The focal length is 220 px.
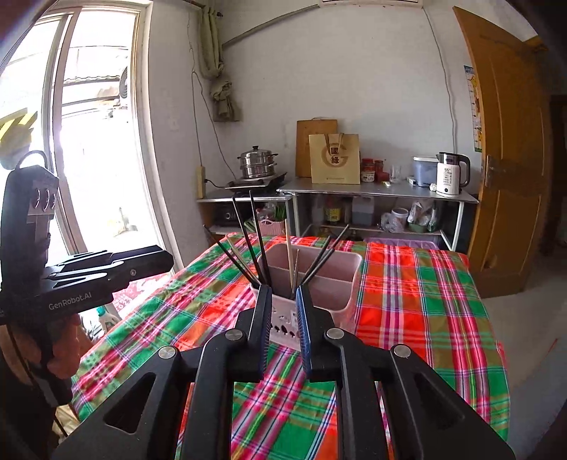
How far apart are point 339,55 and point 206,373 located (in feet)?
5.946

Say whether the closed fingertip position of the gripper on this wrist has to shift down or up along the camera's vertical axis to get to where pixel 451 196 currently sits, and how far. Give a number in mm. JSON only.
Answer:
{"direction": "up", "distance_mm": 254}

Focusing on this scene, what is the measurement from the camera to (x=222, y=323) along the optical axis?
0.384m

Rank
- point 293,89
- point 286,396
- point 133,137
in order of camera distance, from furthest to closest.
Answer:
1. point 293,89
2. point 133,137
3. point 286,396

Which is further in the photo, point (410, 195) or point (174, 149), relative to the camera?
point (174, 149)

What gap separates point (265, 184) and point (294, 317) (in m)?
1.115

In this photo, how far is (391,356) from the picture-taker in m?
0.063

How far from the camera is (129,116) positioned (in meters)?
1.037

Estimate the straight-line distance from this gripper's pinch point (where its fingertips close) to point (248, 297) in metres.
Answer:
0.343

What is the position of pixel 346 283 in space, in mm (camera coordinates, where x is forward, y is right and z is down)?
(280, 87, 62)

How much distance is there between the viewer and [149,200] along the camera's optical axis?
126.2 centimetres

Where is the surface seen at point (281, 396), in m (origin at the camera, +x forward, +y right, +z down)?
(0.244, -0.001, 0.220)

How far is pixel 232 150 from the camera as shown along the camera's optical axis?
5.796ft

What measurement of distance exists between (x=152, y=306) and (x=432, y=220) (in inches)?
63.12

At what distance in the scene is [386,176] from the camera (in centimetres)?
132.5

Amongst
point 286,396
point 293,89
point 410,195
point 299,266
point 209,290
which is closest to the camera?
point 286,396

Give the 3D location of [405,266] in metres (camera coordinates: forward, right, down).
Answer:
(0.483, 0.310, 0.073)

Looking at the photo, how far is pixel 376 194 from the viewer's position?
1.063 m

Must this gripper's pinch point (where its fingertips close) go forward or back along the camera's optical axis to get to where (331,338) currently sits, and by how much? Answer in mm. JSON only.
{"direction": "back", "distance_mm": 53}

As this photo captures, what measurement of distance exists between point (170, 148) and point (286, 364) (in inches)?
56.70

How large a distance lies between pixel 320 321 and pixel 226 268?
1.696 ft

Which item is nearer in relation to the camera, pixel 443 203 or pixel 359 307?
pixel 359 307

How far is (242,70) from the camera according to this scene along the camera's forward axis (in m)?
1.419

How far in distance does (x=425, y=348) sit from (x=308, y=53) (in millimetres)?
1838

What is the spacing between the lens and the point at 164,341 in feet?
1.126

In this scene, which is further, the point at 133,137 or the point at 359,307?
the point at 133,137

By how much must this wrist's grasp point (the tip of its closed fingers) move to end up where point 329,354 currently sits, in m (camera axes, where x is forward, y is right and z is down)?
(-0.057, 0.017, 0.007)
